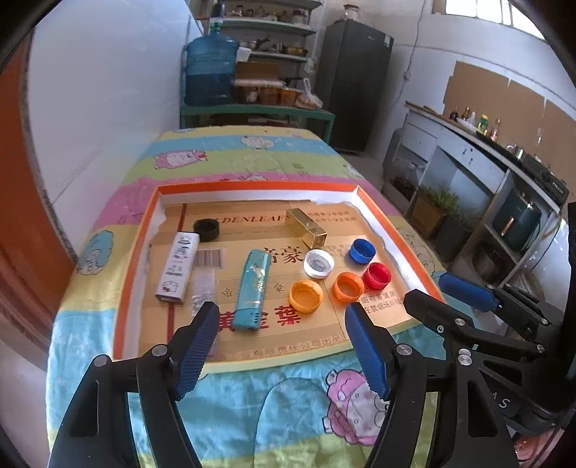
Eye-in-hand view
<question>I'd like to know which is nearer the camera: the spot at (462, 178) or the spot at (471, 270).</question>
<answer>The spot at (471, 270), it seems.</answer>
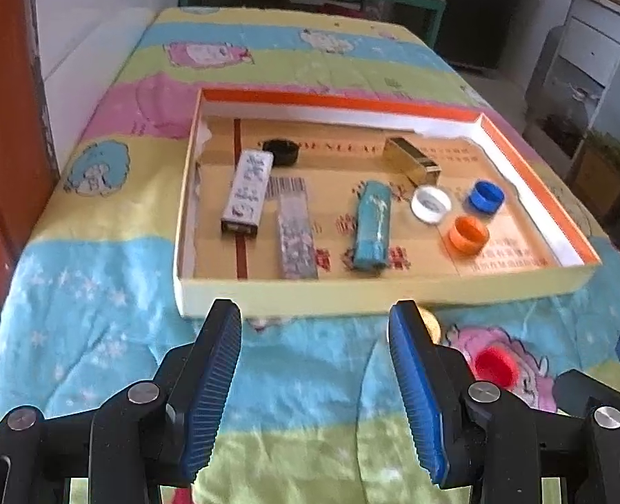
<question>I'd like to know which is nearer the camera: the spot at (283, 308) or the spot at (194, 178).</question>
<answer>The spot at (283, 308), it seems.</answer>
